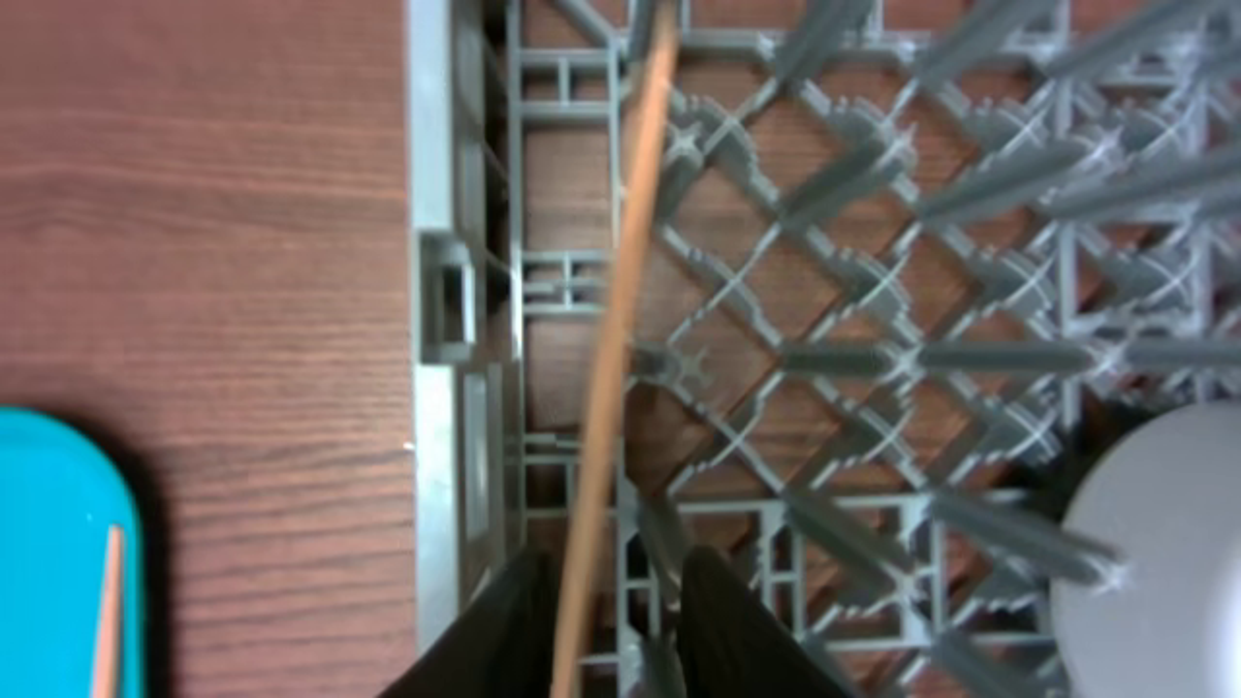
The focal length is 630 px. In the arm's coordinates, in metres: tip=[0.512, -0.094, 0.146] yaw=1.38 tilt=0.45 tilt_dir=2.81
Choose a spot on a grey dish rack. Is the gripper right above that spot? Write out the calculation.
Grey dish rack: at (1127, 181)
Spot straight below the gripper: (591, 452)
Offset right in the picture ≈ 0.176 m
Offset up in the picture ≈ 0.093 m
Picture right, in the arm's axes = (cos(yaw), sin(yaw)) = (cos(1.38), sin(1.38)) = (0.190, 0.982)
Picture up, in the arm's axes = (-sin(yaw), cos(yaw)) = (-0.982, 0.190)
Move = offset right · picture right + offset up · picture up = 0.176 · (0.190, 0.982) + 0.093 · (-0.982, 0.190) = (-0.058, 0.191) m
New position = tip + move = (0.512, -0.094) + (-0.058, 0.191) = (0.454, 0.097) m
Distance to move = √((-0.058)² + 0.191²) = 0.200 m
Lined up (within 0.02 m)? 0.200 ≥ 0.02, so no
